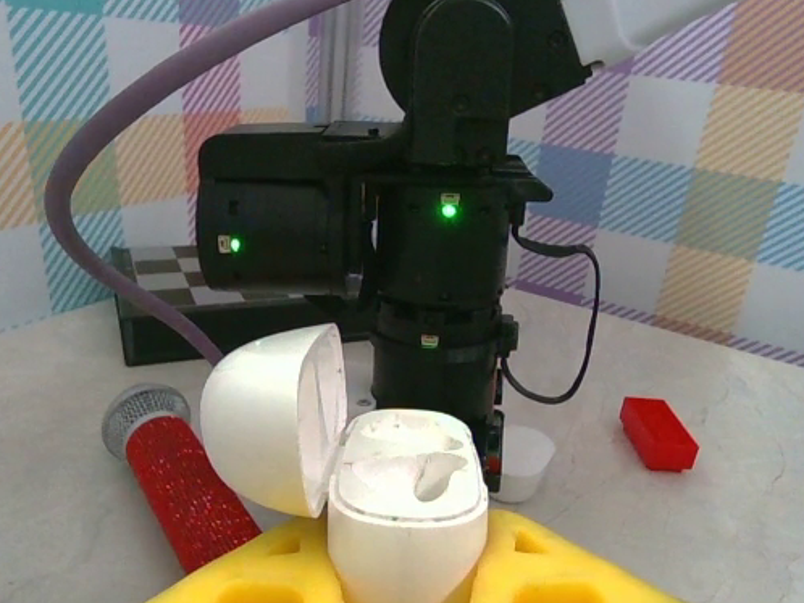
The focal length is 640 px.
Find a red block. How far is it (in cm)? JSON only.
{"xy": [656, 432], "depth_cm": 44.8}
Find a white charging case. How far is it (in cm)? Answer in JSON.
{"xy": [397, 523], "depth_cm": 7.0}
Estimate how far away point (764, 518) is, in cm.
39.9
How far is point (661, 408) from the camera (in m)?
0.470
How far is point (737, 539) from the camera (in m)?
0.378
